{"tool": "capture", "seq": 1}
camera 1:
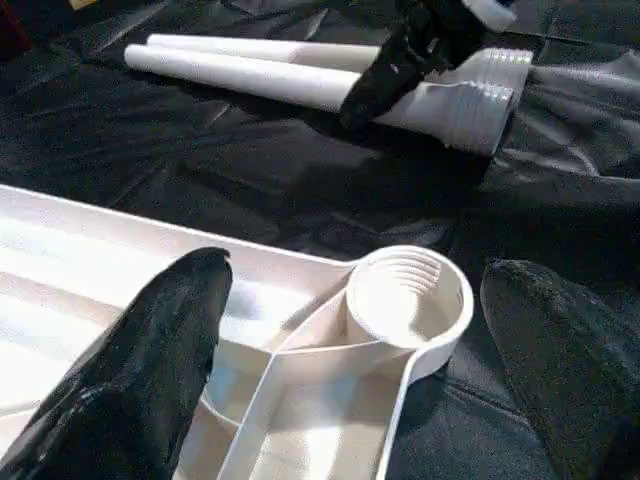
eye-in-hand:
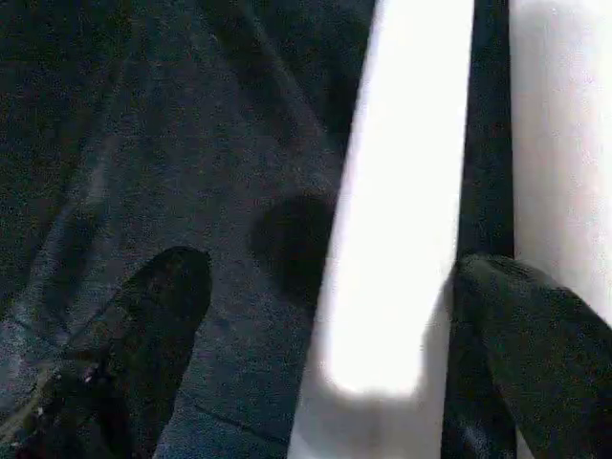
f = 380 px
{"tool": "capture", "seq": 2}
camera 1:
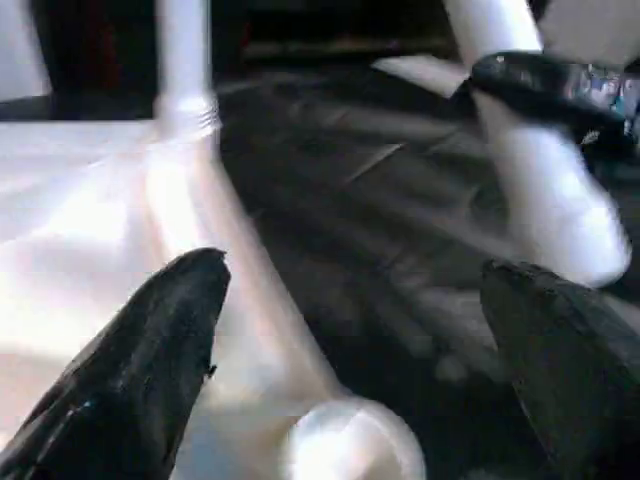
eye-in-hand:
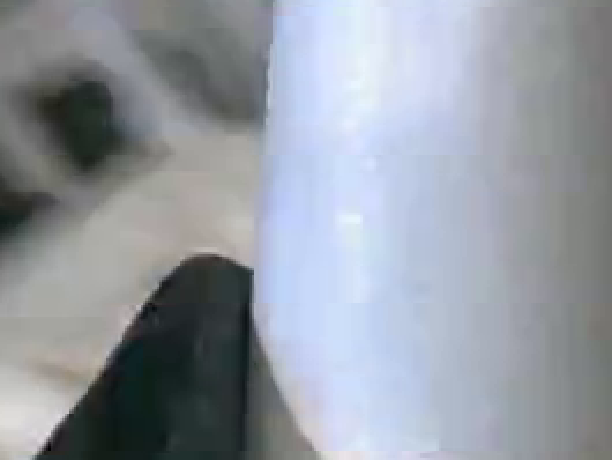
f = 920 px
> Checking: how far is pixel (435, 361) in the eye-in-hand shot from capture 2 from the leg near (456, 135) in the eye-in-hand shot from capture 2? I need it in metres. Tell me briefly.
Looks like 0.019 meters.
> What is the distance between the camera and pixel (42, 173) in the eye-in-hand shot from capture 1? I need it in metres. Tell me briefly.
0.145 meters or so.
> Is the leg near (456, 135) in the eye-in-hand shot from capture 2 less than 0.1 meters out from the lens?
Yes.
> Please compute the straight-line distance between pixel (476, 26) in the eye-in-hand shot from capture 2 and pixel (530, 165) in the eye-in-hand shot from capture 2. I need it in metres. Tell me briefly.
About 0.013 meters apart.
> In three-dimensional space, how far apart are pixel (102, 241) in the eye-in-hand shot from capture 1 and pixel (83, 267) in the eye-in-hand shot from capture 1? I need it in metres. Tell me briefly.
0.012 meters or so.
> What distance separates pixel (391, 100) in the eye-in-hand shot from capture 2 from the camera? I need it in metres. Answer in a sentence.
I'd say 0.079 meters.
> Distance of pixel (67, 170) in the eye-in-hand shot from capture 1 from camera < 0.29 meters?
Yes.
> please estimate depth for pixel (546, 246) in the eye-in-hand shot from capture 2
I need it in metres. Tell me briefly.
Roughly 0.076 meters.
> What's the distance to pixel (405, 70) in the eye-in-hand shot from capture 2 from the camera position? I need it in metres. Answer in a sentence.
That's 0.079 meters.
